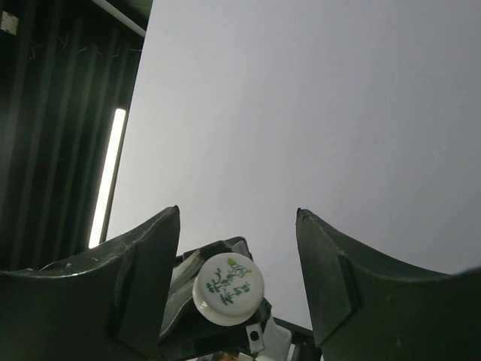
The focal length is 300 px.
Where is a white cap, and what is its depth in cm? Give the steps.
Position in the image: (228, 291)
Edge pixels: (212, 321), (245, 256)
Apparent size = √((245 - 212)² + (321 - 256)²) = 73 px
Actual size ≈ 3.0 cm
Distance = focal length × actual size / apparent size = 300 × 3.0 / 73 = 12.3 cm
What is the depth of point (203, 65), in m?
0.741
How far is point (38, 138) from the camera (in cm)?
214.3
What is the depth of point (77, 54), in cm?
230.8
